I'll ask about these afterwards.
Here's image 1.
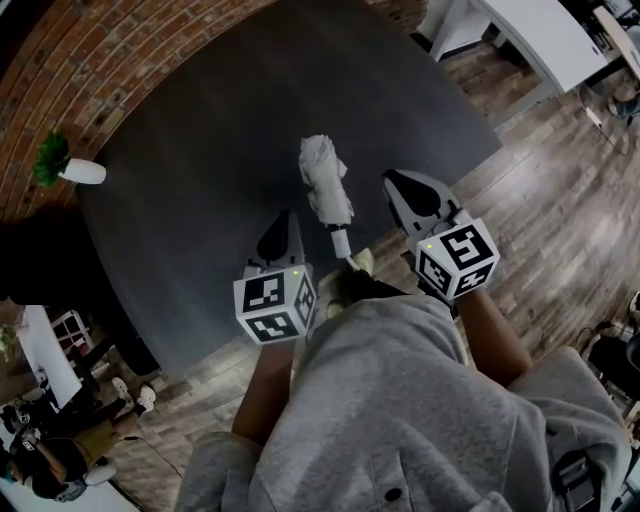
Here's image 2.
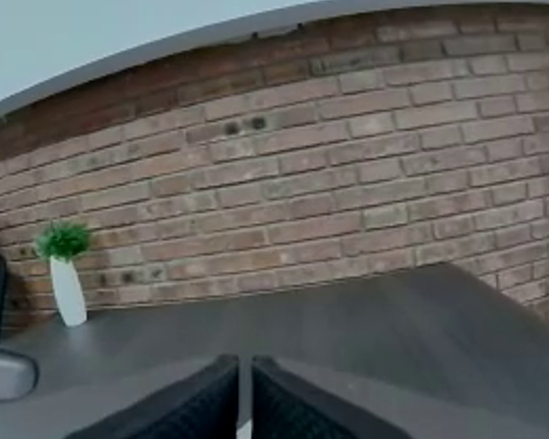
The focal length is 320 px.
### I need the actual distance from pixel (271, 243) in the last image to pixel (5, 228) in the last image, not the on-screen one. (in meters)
about 0.942m

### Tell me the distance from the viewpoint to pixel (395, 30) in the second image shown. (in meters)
about 0.766m

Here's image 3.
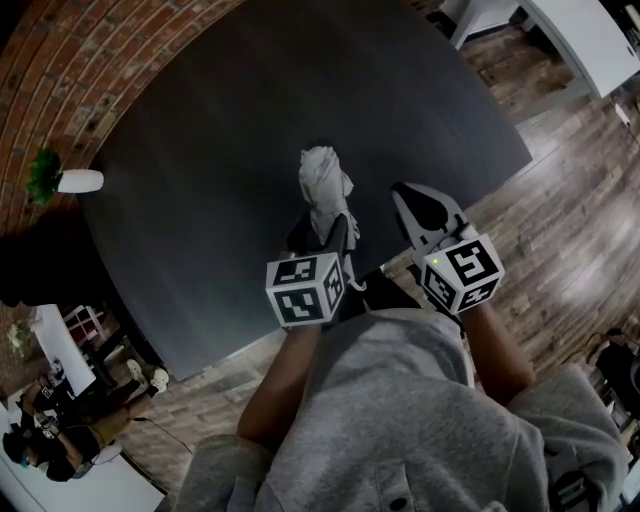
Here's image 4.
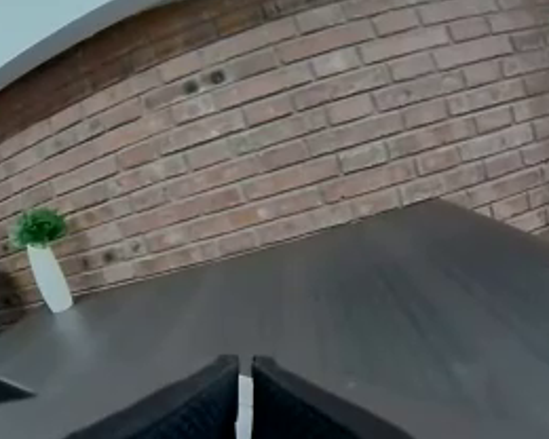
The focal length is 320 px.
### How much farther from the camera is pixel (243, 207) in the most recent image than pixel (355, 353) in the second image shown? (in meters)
0.307m

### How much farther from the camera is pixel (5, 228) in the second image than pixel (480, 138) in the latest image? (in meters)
0.154m

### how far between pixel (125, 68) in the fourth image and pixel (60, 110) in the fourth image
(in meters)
about 0.243m

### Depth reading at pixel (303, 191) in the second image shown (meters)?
about 0.835m

